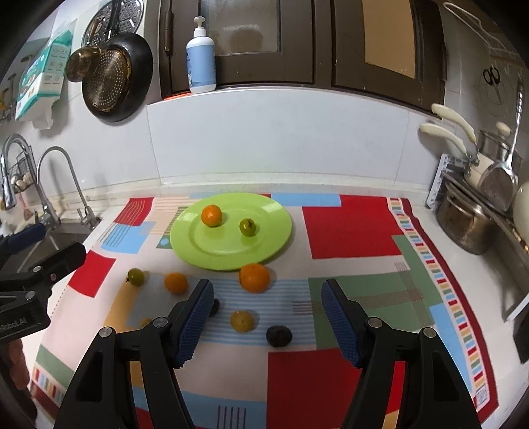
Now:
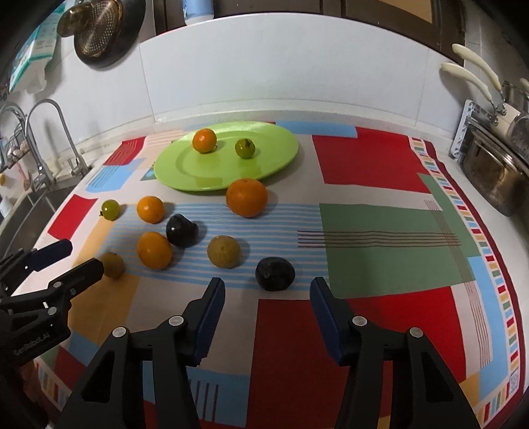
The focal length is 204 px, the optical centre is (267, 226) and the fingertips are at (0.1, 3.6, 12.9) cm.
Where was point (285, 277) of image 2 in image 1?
[286, 338]
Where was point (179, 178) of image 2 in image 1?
[194, 254]
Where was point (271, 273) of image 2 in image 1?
[276, 336]
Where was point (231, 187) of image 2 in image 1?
[243, 272]
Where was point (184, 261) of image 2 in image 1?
[210, 326]
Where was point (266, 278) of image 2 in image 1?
[273, 339]
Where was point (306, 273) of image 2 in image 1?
[300, 333]
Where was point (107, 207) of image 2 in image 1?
[134, 275]
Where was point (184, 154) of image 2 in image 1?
[194, 225]
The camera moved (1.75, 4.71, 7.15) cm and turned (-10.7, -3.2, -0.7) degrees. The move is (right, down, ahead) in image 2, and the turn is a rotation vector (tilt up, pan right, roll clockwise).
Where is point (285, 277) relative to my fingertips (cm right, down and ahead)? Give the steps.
Same point in image 1: (286, 338)
Lens distortion: too large to triangulate
Depth ≈ 14.0 cm
Right of the camera = (x - centre x) · depth / focal length = (285 - 267) · 14.0 / 204 = 1.2 cm
Down from the camera = (y - centre y) · depth / focal length = (277 - 226) · 14.0 / 204 = 3.5 cm
From the fingertips = (right, down, depth) - fingertips = (1.2, 3.5, 14.0) - (0.1, 3.6, 12.9) = (1.1, -0.1, 1.1) cm
Between the fingers? maybe
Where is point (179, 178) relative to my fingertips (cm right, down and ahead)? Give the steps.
Same point in image 1: (194, 254)
Lens distortion: too large to triangulate
Depth ≈ 24.0 cm
Right of the camera ≈ -11.3 cm
Down from the camera ≈ -6.2 cm
From the fingertips = (right, down, depth) - fingertips = (-11.3, -6.2, 24.0) - (0.1, 3.6, 12.9) = (-11.4, -9.8, 11.1) cm
Between the fingers? no
